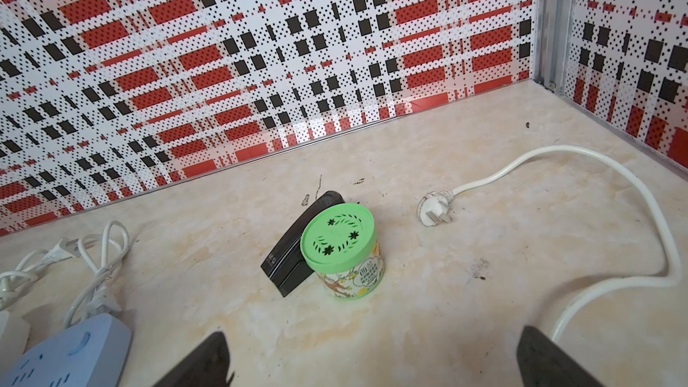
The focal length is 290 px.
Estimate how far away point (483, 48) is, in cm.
50.0
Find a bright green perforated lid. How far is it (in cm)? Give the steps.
Position in the image: (339, 236)
Opposite edges: (303, 254), (374, 223)
Apparent span = sqrt((374 - 303)^2 + (254 - 223)^2) = 77 px
Real span ≈ 6.5 cm
Depth = focal length * real span / apparent span = 290 * 6.5 / 77 = 24.5 cm
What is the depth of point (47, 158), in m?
0.549
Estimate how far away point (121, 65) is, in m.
0.477
